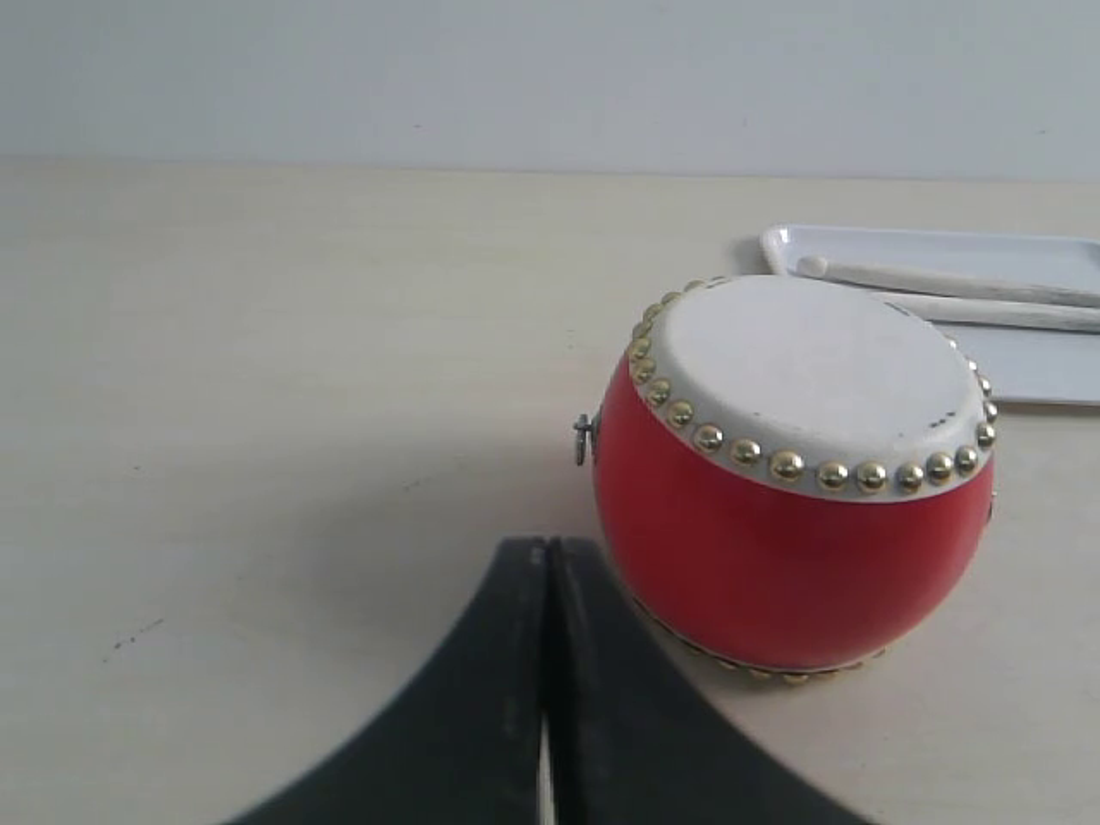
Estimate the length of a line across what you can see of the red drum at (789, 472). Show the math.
Physical span ≈ 13.8 cm
Opposite edges: (706, 650), (871, 298)
Apparent span = √((871 - 706)² + (650 - 298)²) = 389 px
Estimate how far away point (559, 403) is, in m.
0.434
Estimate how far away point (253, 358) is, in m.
0.454
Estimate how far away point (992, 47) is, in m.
0.661
